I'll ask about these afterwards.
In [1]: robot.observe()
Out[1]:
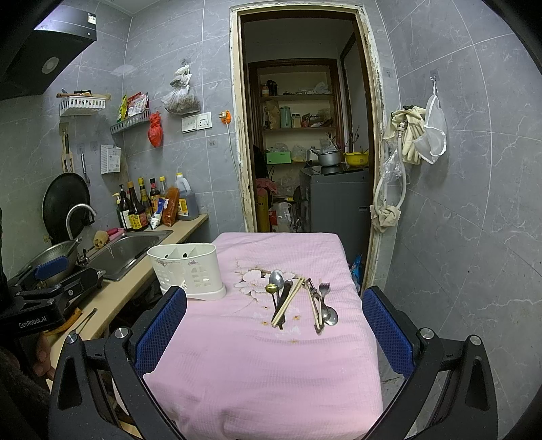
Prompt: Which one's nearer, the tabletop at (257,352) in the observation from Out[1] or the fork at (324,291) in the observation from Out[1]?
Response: The tabletop

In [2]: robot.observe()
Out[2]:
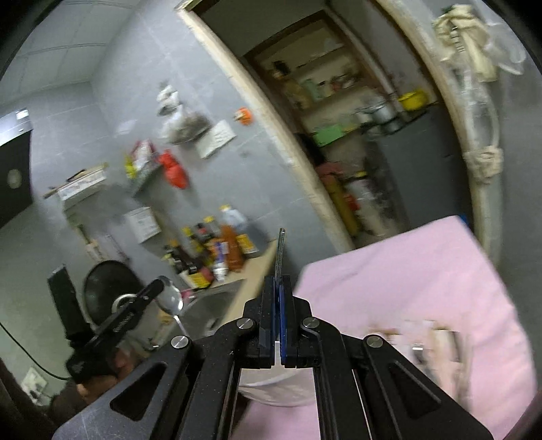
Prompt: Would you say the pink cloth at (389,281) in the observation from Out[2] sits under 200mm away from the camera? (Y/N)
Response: N

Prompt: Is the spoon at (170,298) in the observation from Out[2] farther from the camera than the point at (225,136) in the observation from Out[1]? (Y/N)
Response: N

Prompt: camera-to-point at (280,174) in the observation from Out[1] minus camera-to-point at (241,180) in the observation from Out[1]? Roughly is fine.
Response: 1199mm

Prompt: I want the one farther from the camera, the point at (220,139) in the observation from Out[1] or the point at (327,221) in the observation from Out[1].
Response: The point at (327,221) in the observation from Out[1]

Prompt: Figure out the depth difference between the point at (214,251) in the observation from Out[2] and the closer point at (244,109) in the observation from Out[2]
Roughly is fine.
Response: 292mm

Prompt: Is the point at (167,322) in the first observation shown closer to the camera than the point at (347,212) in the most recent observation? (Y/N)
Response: Y

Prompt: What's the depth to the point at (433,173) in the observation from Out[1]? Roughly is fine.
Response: 631mm

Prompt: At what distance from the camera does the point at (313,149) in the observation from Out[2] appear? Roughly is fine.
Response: 1713mm

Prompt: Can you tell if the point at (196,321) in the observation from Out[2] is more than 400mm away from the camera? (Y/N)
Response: Y

